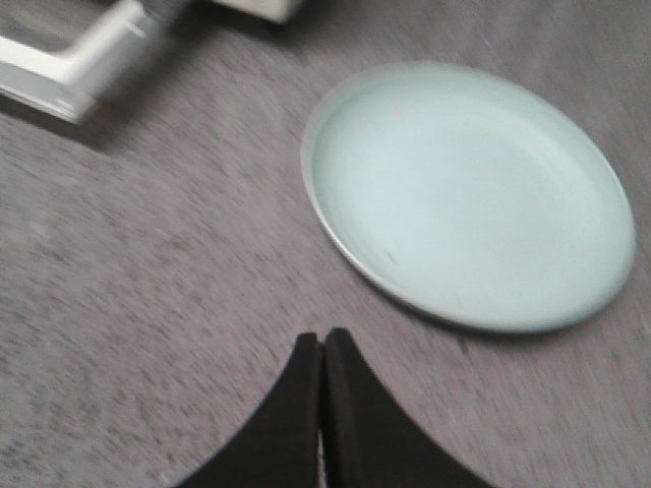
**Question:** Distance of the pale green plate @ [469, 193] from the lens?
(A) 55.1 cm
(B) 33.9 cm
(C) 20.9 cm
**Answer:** B

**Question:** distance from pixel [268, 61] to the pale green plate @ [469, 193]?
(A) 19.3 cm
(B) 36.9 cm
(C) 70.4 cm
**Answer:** A

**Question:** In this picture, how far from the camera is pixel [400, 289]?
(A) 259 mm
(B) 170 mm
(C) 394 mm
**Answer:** A

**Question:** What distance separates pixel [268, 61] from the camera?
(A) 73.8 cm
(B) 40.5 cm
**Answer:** B

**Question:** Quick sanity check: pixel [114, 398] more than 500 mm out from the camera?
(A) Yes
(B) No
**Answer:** B

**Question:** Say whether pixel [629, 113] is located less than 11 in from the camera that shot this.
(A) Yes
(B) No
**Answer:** B

